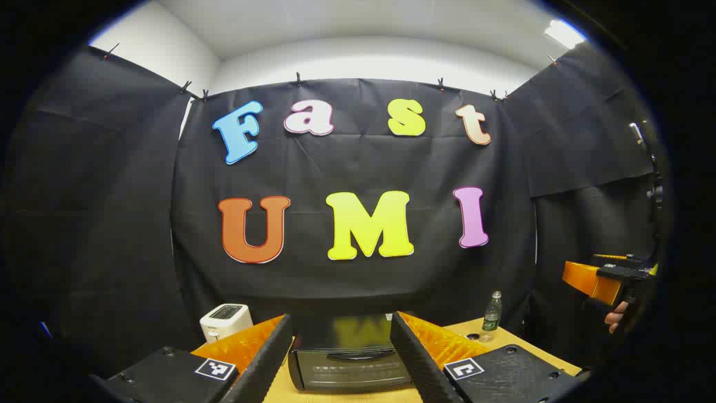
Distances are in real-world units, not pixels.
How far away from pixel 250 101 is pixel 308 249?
90.7cm

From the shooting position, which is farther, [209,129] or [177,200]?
[209,129]

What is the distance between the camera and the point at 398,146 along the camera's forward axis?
956 mm

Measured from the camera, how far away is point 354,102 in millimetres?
998

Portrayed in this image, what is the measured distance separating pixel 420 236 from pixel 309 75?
109.9 cm

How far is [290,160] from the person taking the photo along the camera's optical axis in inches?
35.64

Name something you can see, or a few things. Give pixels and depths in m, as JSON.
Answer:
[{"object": "black electric oven", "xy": [351, 365], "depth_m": 0.334}, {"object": "white toaster", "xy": [225, 320], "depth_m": 0.488}, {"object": "plastic bottle", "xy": [491, 311], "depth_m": 0.530}]

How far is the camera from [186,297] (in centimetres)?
68.1

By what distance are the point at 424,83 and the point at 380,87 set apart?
271 millimetres

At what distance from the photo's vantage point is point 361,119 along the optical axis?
3.221 ft

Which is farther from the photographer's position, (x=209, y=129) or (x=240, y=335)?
(x=209, y=129)

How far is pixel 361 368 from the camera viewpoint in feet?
1.093

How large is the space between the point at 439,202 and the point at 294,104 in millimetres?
860

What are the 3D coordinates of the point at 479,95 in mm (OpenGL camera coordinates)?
(756, 766, -1073)

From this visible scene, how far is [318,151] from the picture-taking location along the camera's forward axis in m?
0.925

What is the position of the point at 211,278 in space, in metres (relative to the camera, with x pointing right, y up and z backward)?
(-0.607, -0.351, -0.720)

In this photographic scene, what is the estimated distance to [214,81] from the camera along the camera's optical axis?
0.987 m

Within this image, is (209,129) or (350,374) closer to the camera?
(350,374)
